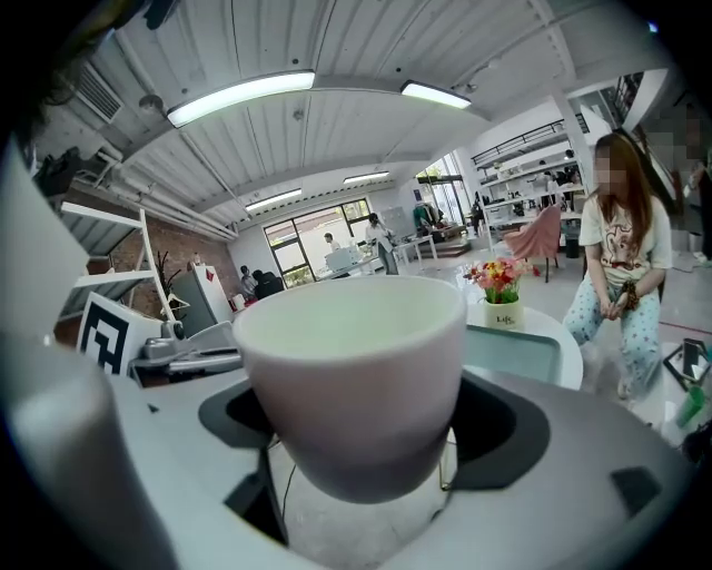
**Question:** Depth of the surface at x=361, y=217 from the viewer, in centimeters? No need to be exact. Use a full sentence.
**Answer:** The z-distance from the camera to the surface at x=361, y=217 is 470 centimeters.

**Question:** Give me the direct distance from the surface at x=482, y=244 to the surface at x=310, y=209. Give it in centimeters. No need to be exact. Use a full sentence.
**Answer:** The distance from the surface at x=482, y=244 to the surface at x=310, y=209 is 448 centimeters.

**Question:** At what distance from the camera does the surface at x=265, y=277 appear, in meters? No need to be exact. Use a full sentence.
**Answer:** Measured from the camera, the surface at x=265, y=277 is 2.56 meters away.

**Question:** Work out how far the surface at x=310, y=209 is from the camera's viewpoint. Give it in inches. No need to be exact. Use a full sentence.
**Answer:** The surface at x=310, y=209 sits 171 inches from the camera.

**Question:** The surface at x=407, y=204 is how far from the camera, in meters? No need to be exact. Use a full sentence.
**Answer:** The camera sees the surface at x=407, y=204 at a depth of 4.94 meters.

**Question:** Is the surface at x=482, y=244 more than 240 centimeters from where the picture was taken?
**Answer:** yes

